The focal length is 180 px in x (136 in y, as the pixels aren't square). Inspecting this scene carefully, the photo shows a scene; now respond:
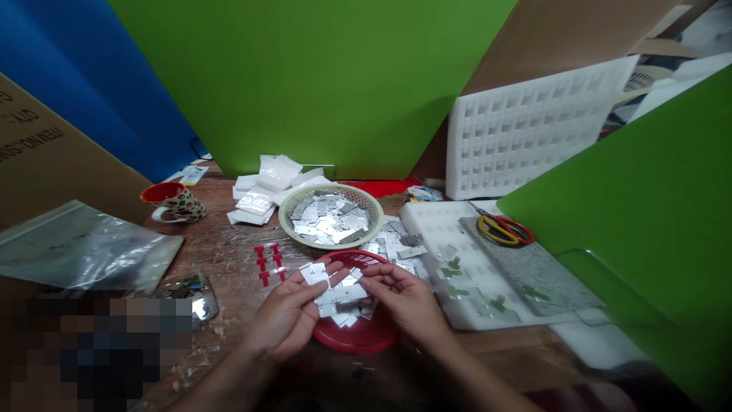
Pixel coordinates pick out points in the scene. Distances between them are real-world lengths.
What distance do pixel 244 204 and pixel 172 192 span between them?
0.514 ft

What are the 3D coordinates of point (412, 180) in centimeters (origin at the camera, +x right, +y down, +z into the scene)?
(16.3, -12.1, 69.9)

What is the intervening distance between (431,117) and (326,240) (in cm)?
47.2

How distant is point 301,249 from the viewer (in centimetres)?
41.6

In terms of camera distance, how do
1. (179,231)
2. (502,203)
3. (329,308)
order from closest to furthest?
(329,308) → (179,231) → (502,203)

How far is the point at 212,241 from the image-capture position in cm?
38.2

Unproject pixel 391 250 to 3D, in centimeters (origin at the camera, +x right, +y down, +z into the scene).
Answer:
(5.6, 13.9, 44.5)

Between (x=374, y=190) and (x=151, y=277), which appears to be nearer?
(x=151, y=277)

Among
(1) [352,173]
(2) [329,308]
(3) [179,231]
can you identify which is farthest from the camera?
(1) [352,173]

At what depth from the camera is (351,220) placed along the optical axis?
439mm

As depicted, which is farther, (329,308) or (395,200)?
(395,200)

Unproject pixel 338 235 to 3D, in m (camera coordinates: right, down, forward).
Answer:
(-0.061, 0.087, 0.401)

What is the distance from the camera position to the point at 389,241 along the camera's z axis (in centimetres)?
46.5

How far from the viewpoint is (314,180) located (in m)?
0.53

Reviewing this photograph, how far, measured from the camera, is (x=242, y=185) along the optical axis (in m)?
0.47

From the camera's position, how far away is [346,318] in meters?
0.33

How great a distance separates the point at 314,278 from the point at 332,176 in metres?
0.42

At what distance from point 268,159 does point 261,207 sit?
177mm

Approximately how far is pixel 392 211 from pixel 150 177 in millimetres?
717

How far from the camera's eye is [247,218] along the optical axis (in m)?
0.42

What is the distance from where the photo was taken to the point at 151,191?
1.042 ft

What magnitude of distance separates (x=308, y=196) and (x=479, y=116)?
1.498 ft
